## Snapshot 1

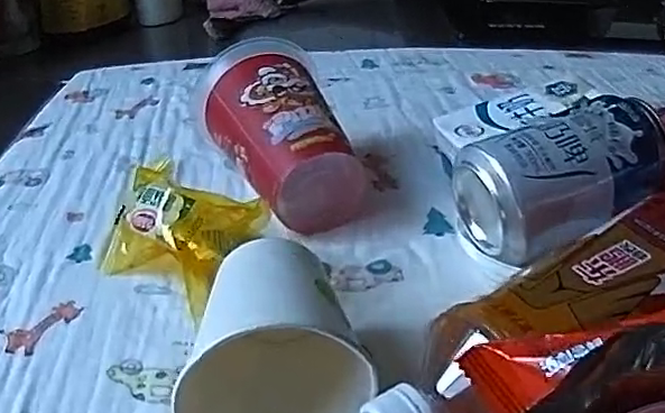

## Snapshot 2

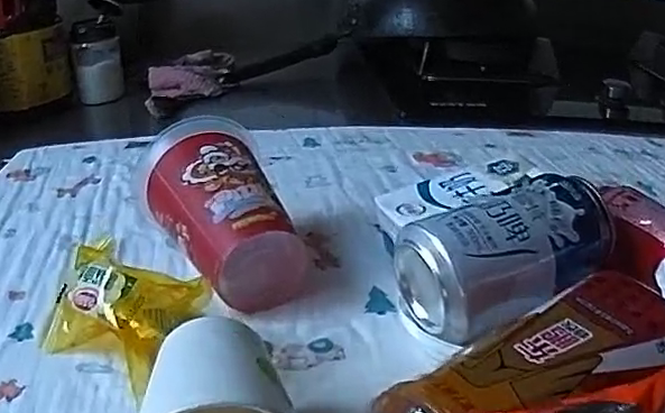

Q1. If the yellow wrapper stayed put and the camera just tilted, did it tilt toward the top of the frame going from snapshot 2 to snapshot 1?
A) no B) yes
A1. A

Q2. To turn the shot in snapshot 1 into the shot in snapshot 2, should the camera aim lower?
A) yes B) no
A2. B

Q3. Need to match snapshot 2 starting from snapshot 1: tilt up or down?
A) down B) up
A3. B

